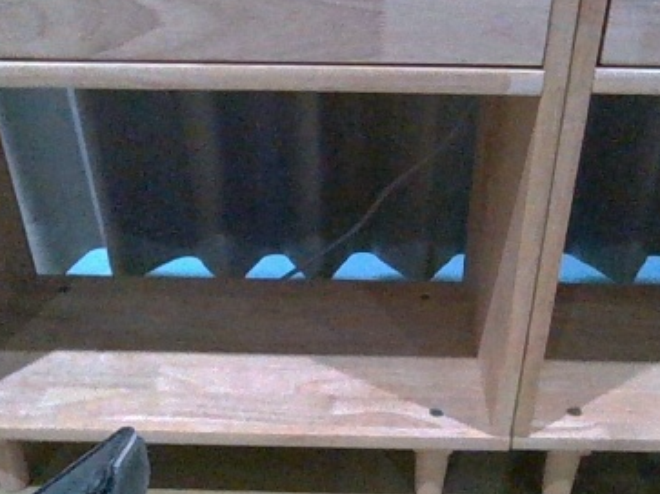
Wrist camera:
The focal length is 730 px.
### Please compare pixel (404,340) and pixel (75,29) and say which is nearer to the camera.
Should be pixel (75,29).

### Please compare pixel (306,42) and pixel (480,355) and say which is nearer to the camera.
Should be pixel (306,42).

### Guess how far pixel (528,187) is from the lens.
Maybe 55.1 cm.

